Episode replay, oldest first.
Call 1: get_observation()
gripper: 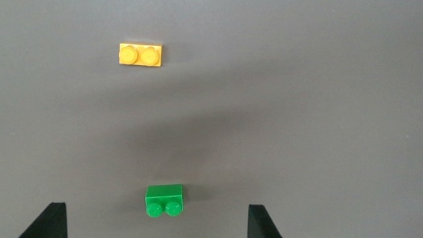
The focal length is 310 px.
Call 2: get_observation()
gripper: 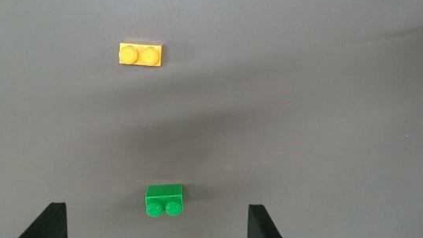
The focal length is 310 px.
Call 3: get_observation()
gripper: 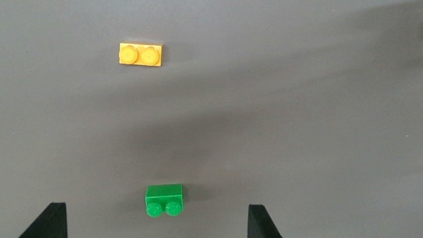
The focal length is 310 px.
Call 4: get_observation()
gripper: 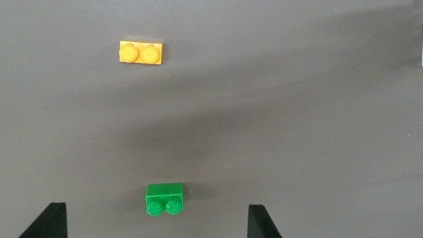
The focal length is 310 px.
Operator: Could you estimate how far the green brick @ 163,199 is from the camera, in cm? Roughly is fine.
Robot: Estimated at 51 cm.
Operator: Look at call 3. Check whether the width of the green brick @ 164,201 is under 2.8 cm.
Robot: no
